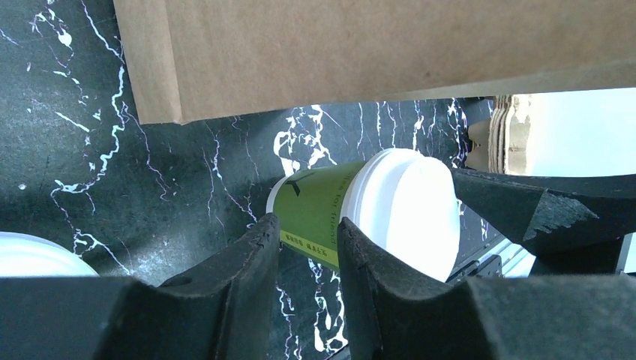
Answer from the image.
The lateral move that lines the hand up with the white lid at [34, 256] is 13 cm to the left.
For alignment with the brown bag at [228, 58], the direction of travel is left.
